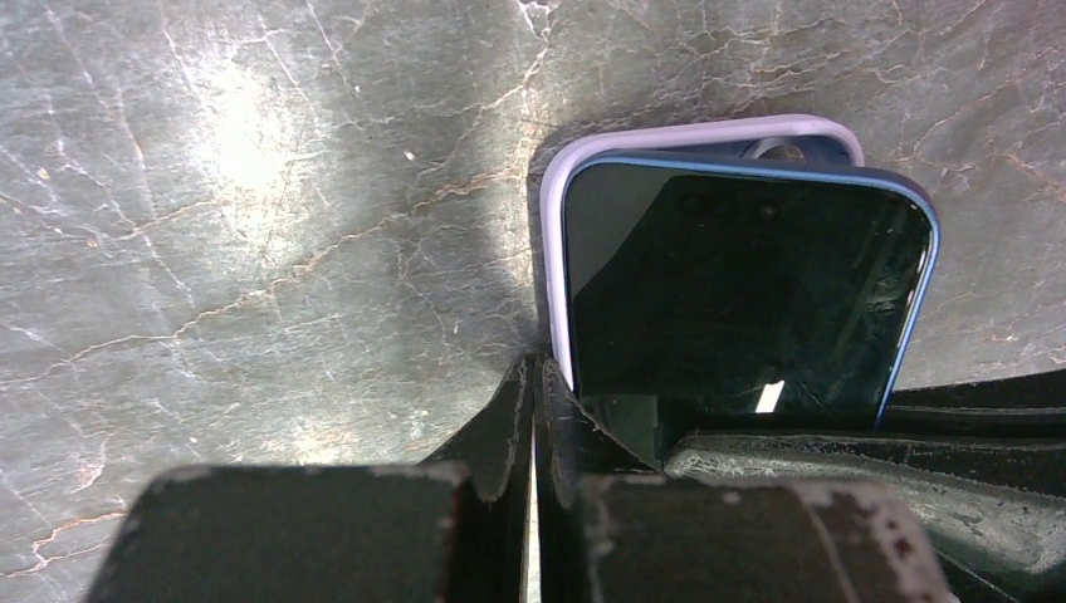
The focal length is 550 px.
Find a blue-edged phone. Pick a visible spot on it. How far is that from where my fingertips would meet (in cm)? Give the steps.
Where the fingertips would meet: pixel (535, 371), depth ≈ 14.9 cm
Blue-edged phone: pixel (749, 263), depth ≈ 11.5 cm
Ahead = object depth - fingertip depth = 11.5 - 14.9 = -3.4 cm
Right of the fingertips ≈ 4.6 cm
Down from the fingertips ≈ -2.7 cm
Distance = √(ahead² + right² + down²) = √((-3.4)² + 4.6² + (-2.7)²) = 6.3 cm
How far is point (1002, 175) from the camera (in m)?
0.160
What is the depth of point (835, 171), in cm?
10.2
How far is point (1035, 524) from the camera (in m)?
0.095
